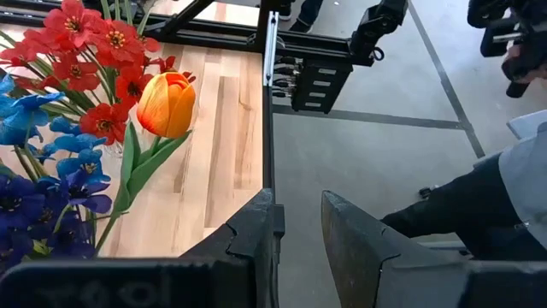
Operator question: how far should I jog the arm left/right and up/down to center on the orange tulip seen at (167, 98)?
Answer: 7.7 cm left / 3.0 cm up
How far is the orange tulip seen at (167, 98) beyond where the jaws currently end, along the gripper axis?
Answer: Around 7.6 cm
